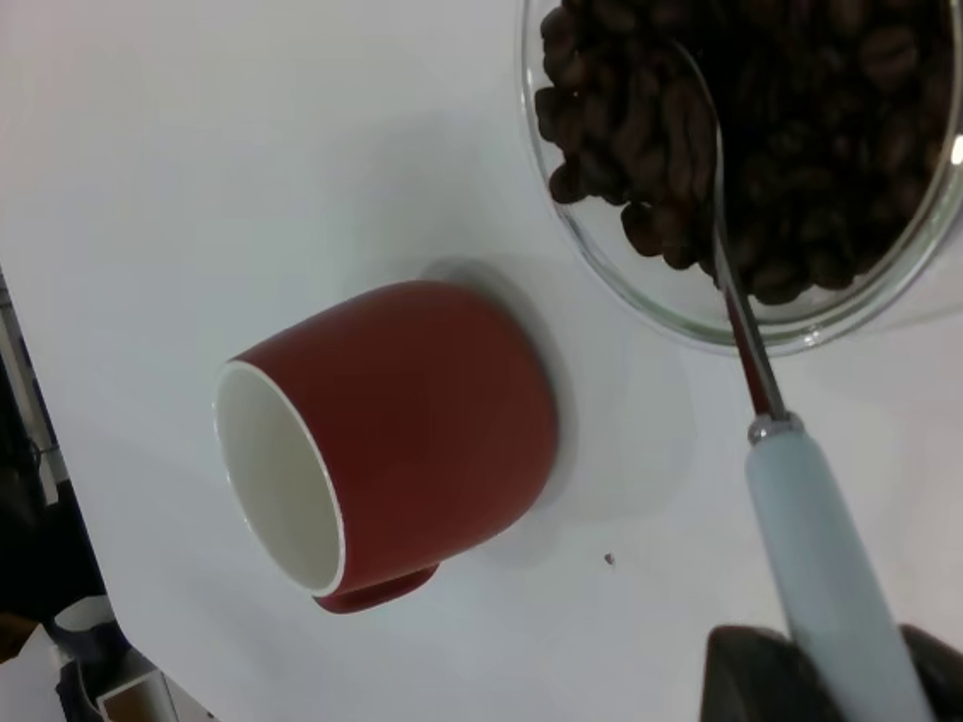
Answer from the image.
- Is it accurate to tell a viewer of this photo that the pale blue handle sits on the left side of the red cup?
- no
- Suppose the picture is spun 180°: on which side of the red cup does the pale blue handle land, left or right?
- left
- If a torch held at the camera lights two identical objects, which ends up lit more weakly, the red cup or the pale blue handle?
- the red cup
- Would the pale blue handle need a longer hook than the red cup to pull it in to the camera?
- no
